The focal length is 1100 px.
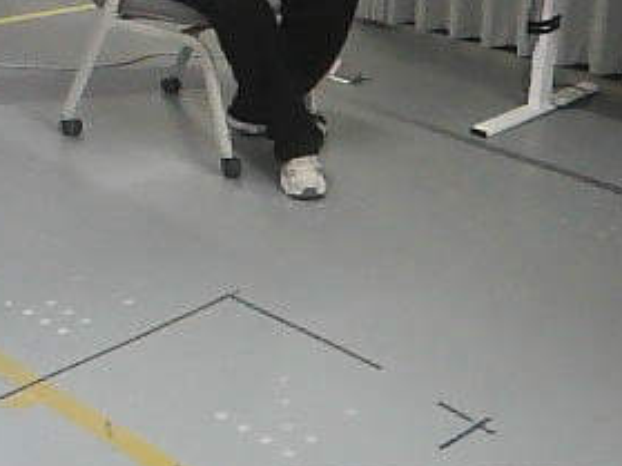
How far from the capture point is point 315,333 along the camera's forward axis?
216.3cm

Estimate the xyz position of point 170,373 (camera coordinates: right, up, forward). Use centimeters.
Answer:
(-25.4, -25.7, 202.6)

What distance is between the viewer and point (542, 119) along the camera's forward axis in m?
3.355

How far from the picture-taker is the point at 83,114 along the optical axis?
3.288 m

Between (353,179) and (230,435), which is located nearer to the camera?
(230,435)

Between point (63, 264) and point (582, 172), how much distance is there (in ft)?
4.611

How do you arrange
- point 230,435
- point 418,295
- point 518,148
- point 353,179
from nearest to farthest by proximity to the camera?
point 230,435
point 418,295
point 353,179
point 518,148

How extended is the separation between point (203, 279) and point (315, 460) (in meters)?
0.677

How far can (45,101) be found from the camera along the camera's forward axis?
3.388 m

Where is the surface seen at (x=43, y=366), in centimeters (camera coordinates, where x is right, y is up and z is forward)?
(-48.2, -24.5, 204.6)

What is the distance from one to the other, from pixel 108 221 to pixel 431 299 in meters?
0.807

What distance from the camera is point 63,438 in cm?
184.3

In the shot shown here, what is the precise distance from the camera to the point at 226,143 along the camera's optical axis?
9.292 feet

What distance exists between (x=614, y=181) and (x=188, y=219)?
1.140 metres

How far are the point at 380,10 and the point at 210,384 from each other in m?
2.587

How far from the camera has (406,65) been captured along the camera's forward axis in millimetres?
3814

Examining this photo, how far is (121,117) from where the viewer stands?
3.280m

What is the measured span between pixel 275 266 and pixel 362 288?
0.211 m

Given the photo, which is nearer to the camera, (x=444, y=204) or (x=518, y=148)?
(x=444, y=204)

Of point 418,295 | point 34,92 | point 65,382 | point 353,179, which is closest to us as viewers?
point 65,382

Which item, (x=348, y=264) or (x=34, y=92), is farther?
(x=34, y=92)

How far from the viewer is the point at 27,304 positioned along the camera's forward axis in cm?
225.1

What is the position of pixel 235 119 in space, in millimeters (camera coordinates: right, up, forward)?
(-199, 301, 2965)
